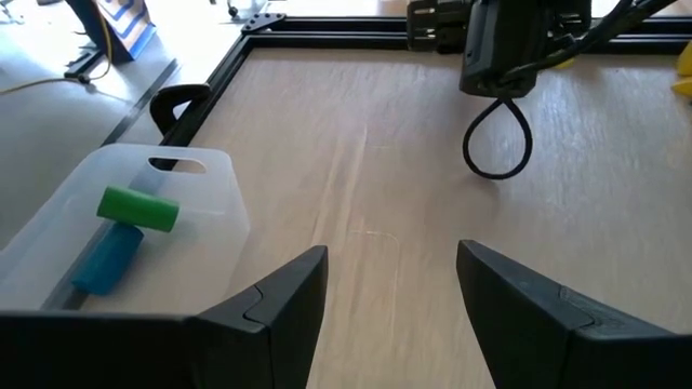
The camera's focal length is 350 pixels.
less depth (the spot at pixel (82, 72) vs the spot at pixel (503, 294)) = The spot at pixel (503, 294)
the spot at pixel (549, 44) vs the spot at pixel (420, 81) nearer camera = The spot at pixel (549, 44)
the spot at pixel (451, 124) depth = 16.1 inches
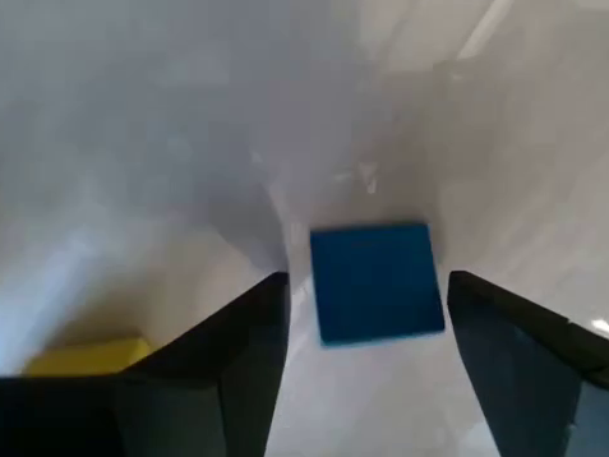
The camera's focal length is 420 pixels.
less depth (the spot at pixel (180, 144) vs the spot at pixel (261, 360)) = The spot at pixel (261, 360)
the spot at pixel (587, 253) vs the spot at pixel (464, 110) nearer camera = The spot at pixel (464, 110)
the spot at pixel (52, 220) depth = 4.2 inches
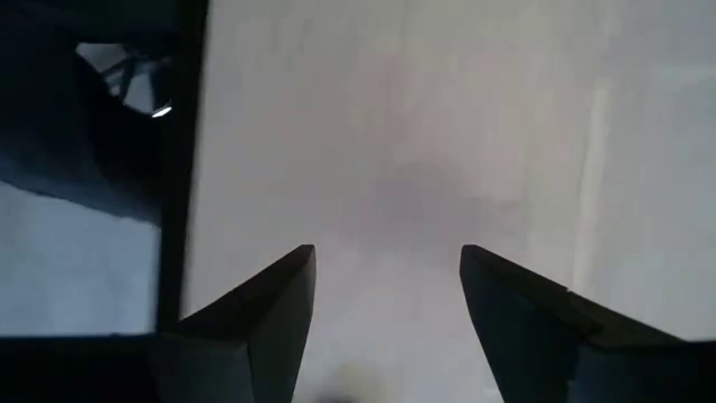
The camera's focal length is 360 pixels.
less depth (the spot at pixel (191, 282) vs the spot at pixel (691, 290)) = The spot at pixel (691, 290)
the spot at pixel (314, 178) vs the spot at pixel (81, 114) nearer camera = The spot at pixel (314, 178)
the spot at pixel (495, 185) depth = 7.9 inches
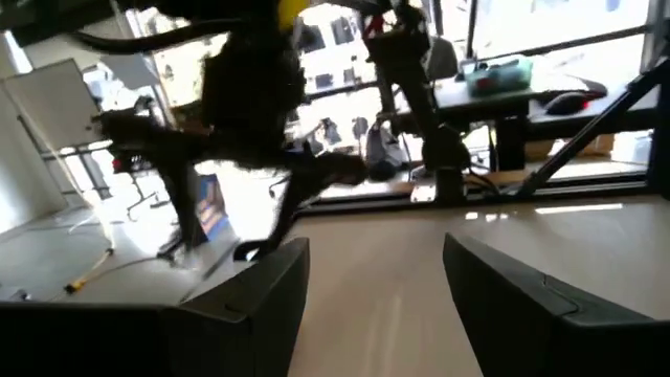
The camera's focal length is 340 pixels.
less depth (the spot at pixel (574, 154) vs the spot at pixel (155, 79)) = The spot at pixel (574, 154)
the spot at pixel (289, 262) vs the spot at pixel (406, 226) nearer camera = The spot at pixel (289, 262)
the spot at pixel (153, 223) depth = 139.2 inches
